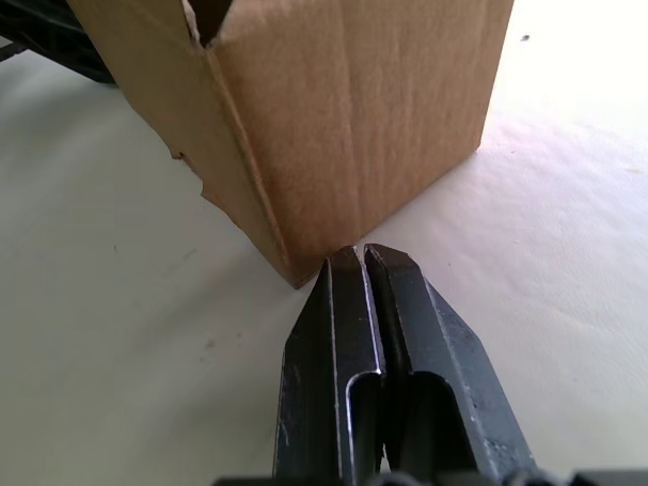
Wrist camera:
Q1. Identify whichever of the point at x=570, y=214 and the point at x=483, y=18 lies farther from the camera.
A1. point at x=570, y=214

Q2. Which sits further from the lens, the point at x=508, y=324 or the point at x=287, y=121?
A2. point at x=508, y=324

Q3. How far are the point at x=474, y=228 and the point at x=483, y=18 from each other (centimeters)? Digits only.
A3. 4.8

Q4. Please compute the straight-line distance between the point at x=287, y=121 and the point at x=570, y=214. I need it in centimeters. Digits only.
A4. 7.9

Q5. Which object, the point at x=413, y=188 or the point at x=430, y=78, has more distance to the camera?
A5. point at x=413, y=188

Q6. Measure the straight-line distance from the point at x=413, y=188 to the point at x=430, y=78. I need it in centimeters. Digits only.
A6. 3.2

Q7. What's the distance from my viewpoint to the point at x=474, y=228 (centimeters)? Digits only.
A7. 10.8

